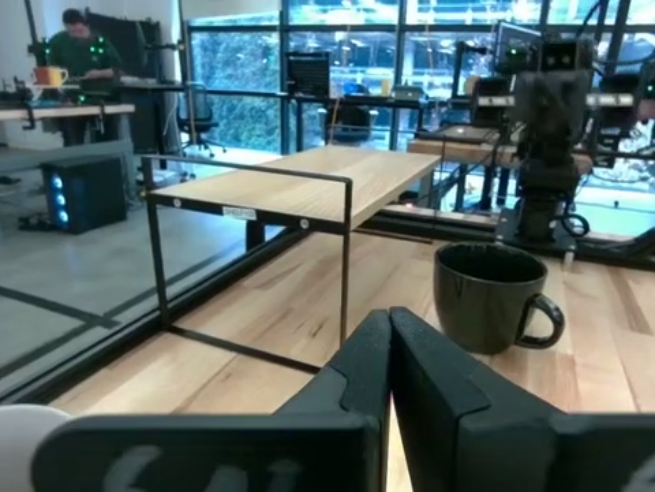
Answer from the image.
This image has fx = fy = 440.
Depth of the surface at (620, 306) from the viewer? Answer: ~53.8 centimeters
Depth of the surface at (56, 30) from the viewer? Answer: ~380.0 centimeters
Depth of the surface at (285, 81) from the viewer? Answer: ~390.3 centimeters
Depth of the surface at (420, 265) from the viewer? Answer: ~65.3 centimeters
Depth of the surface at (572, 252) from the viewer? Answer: ~66.9 centimeters
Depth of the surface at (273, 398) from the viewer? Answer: ~37.1 centimeters
